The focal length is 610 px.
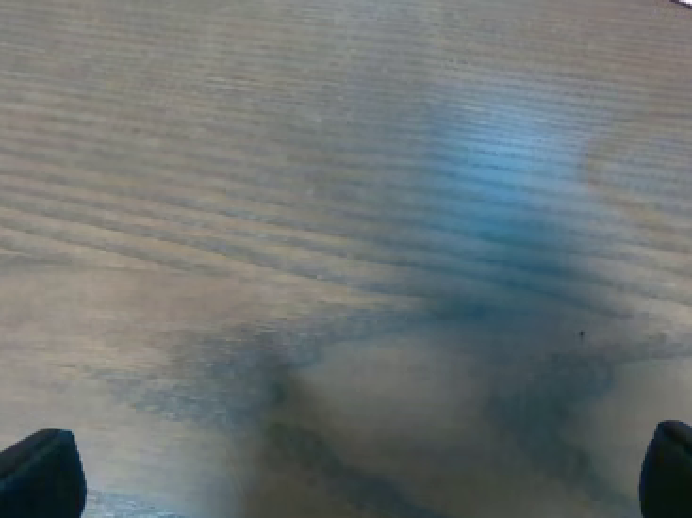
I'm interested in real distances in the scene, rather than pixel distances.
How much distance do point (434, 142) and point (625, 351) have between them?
3.77 inches

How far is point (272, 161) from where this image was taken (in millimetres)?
220

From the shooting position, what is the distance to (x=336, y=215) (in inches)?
8.32

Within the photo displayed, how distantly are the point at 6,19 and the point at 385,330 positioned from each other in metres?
0.202

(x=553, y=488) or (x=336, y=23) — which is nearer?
(x=553, y=488)

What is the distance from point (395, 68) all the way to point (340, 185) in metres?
0.056

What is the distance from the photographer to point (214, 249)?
8.16 inches

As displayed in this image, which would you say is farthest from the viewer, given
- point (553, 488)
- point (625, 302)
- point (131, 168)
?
point (131, 168)

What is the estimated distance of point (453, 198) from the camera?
0.213m

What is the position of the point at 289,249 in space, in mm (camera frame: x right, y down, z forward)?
(-19, -3, 207)

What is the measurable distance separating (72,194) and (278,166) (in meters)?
0.073

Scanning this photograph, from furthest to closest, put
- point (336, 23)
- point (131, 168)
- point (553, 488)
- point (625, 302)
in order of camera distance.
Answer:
1. point (336, 23)
2. point (131, 168)
3. point (625, 302)
4. point (553, 488)

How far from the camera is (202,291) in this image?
20.2 cm

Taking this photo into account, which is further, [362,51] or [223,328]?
[362,51]

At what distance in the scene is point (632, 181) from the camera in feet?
0.706

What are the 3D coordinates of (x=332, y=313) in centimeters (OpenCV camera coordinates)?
(-0.4, 1.7, 19.8)

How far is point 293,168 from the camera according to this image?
0.719 feet

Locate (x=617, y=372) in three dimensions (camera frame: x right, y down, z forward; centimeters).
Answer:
(8.4, 3.5, 18.9)

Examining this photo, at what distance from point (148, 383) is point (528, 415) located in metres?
0.116

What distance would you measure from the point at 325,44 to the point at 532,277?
0.400 ft

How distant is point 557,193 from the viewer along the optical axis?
0.213 metres

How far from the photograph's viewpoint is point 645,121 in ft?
0.738
